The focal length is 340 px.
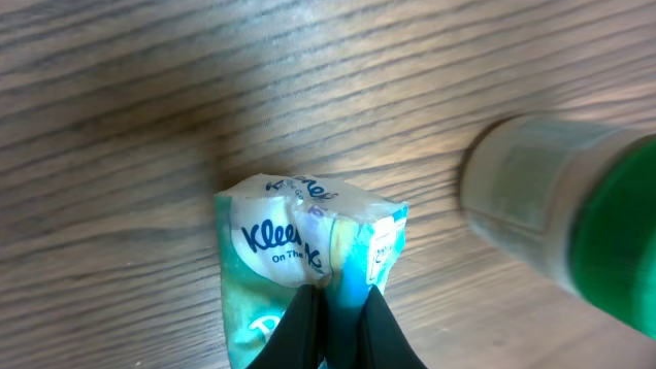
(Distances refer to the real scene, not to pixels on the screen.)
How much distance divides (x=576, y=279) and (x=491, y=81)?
91mm

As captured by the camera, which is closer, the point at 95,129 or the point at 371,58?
the point at 95,129

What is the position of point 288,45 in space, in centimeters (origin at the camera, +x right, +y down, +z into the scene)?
(-1.5, -5.2, 12.5)

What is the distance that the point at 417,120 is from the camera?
0.492 ft

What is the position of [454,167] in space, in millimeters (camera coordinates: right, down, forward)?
(62, -8, 164)

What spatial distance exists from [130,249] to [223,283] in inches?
1.91

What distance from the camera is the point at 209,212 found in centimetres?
13.5

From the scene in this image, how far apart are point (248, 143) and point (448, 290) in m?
0.137

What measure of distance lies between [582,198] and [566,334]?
18.0 centimetres

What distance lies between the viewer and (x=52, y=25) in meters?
0.104

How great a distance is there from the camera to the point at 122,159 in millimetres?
120

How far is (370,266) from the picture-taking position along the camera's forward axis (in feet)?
0.267

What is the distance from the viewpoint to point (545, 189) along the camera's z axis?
12.6 centimetres

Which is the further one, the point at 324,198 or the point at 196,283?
the point at 196,283

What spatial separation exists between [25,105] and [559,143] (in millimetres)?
193

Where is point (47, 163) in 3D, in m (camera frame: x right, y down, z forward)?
(-0.096, -0.007, 0.114)

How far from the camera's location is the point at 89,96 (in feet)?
0.367

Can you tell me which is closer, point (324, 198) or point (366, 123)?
point (324, 198)

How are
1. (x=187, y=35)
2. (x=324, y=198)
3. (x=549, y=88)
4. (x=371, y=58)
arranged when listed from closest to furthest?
1. (x=324, y=198)
2. (x=187, y=35)
3. (x=371, y=58)
4. (x=549, y=88)

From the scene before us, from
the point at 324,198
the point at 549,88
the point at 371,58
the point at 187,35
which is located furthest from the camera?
the point at 549,88

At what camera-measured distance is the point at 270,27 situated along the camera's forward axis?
122 millimetres

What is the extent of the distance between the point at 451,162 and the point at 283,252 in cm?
10.3

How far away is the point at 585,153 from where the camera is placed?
122mm
